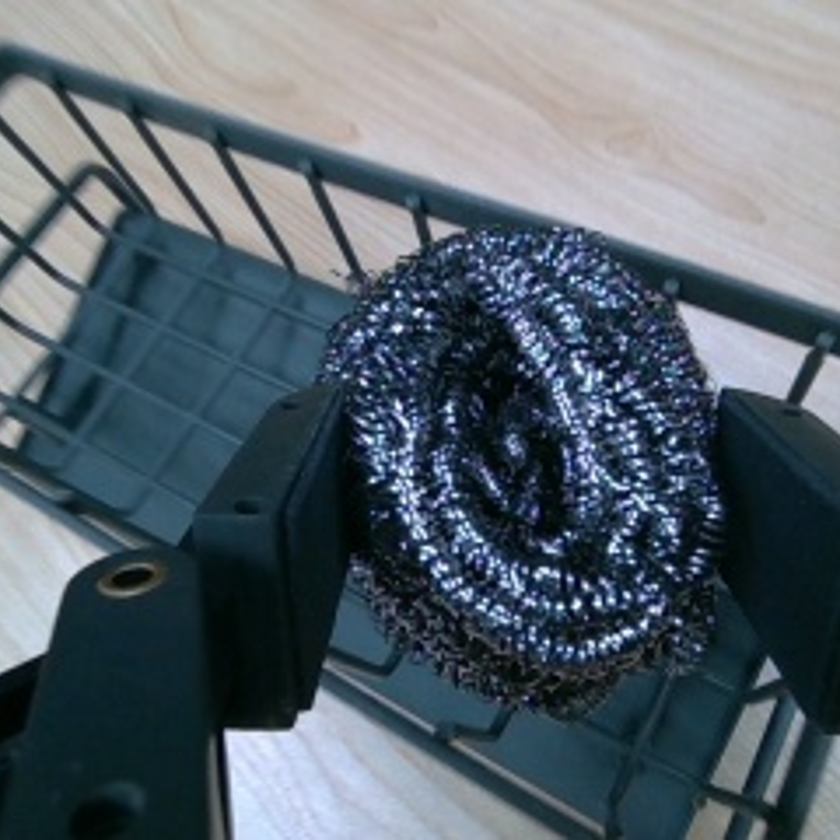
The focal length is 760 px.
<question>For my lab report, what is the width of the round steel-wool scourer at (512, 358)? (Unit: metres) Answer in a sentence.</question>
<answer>A gripper closing on the round steel-wool scourer at (512, 358) needs an opening of about 0.043 metres.</answer>
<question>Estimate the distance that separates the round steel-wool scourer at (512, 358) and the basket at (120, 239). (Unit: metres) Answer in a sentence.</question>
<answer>Going straight from the round steel-wool scourer at (512, 358) to the basket at (120, 239) covers 0.186 metres.</answer>
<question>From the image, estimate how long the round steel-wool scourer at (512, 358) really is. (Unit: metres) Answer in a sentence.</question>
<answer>The longest measurement of the round steel-wool scourer at (512, 358) is around 0.065 metres.</answer>
